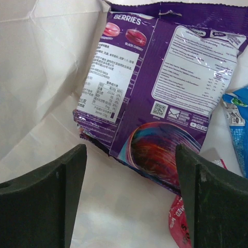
### Can you estimate how far the point at (x=231, y=195) is from the point at (x=210, y=169) in centimetres? Digits only.
3

### State how much farther from the camera the point at (x=75, y=136) is than the point at (x=231, y=195). Answer in centimetres. Digits only.
15

### Tell me if the point at (x=90, y=194) is beyond 9.4 cm from the camera. Yes or no?
Yes

### What's the camera's distance to the point at (x=210, y=169) in centimetres? Digits only.
9

### Distance of the point at (x=51, y=151) from the lens in centimetres? Digits only.
22

### What's the distance from my viewpoint to the point at (x=81, y=158) in centimetres? Digits only.
14

